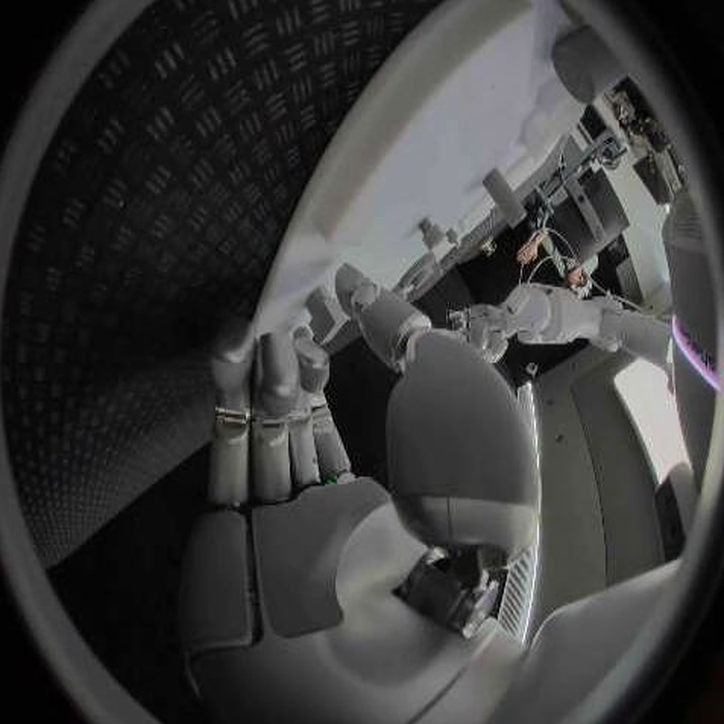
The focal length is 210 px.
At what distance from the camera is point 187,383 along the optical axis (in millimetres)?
102

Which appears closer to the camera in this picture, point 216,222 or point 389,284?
point 216,222

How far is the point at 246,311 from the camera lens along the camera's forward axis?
10.0 cm

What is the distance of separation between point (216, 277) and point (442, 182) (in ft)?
0.374

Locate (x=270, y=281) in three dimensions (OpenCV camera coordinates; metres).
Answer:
(-0.043, -0.031, 0.089)

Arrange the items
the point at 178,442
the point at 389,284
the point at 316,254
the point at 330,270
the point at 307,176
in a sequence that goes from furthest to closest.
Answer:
1. the point at 389,284
2. the point at 178,442
3. the point at 330,270
4. the point at 316,254
5. the point at 307,176

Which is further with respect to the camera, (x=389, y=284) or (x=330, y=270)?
(x=389, y=284)

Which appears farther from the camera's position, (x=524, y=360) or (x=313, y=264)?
(x=524, y=360)

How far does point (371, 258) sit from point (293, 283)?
69mm

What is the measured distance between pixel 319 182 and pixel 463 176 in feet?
0.299

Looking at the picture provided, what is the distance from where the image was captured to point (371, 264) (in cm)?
15.8

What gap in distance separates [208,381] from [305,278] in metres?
0.095

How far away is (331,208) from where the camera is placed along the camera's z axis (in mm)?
66

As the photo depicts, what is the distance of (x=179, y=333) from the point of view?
7.0 centimetres

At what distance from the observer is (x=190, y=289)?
6.0 cm

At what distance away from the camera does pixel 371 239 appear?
91 mm

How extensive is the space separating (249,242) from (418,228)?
0.100 m

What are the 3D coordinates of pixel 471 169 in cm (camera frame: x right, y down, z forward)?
(6.5, -9.1, 9.0)

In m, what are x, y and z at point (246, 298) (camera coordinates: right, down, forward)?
(-0.059, -0.026, 0.092)

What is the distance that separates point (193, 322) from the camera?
0.074m

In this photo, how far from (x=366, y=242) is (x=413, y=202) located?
0.029 m

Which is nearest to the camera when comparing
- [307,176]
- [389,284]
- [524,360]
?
[307,176]

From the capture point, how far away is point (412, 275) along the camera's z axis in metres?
0.260
